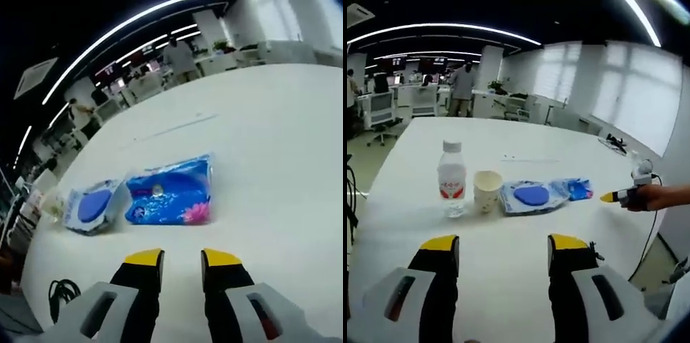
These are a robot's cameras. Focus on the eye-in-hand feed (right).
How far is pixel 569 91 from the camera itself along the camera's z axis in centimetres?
313.4

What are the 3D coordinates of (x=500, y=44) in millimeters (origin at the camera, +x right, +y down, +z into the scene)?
(-504, -4709, 4158)

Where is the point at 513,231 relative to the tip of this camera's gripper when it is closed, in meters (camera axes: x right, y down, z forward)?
(0.006, 0.087, 0.203)

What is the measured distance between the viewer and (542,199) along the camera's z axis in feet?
1.41

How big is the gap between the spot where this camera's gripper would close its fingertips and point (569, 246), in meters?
0.06

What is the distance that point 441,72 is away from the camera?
2308 millimetres

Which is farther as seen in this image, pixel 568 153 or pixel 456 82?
pixel 456 82

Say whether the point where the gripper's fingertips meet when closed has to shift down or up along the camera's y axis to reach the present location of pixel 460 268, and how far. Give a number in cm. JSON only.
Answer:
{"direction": "down", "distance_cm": 12.8}

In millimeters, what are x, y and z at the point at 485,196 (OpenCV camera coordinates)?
(-68, 52, 311)

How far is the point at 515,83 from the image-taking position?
5074 millimetres

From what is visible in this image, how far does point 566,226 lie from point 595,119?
2.94 meters

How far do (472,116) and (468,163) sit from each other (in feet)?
9.40

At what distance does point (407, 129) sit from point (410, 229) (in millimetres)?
652

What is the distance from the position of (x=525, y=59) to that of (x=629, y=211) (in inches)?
226.44

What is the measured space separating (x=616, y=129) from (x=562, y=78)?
1.98 metres

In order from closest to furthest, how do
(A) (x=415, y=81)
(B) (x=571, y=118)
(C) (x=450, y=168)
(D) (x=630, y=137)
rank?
(C) (x=450, y=168)
(B) (x=571, y=118)
(D) (x=630, y=137)
(A) (x=415, y=81)

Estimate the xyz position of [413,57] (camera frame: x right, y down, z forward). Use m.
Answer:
(-3.920, -4.473, 3.517)

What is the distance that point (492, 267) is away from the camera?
0.24 metres

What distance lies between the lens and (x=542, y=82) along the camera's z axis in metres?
3.90

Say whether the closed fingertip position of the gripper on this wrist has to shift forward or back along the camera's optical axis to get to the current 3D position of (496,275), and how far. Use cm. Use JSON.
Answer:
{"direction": "forward", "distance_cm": 10.6}

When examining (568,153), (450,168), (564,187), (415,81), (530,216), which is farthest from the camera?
(415,81)

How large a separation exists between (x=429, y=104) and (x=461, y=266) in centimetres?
262.4

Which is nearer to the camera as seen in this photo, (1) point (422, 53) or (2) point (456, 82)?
(2) point (456, 82)

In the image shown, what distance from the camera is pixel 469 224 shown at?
12.30 inches

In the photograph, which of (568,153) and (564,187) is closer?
(564,187)

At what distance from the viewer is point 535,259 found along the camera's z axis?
0.905ft

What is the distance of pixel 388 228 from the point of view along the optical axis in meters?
0.22
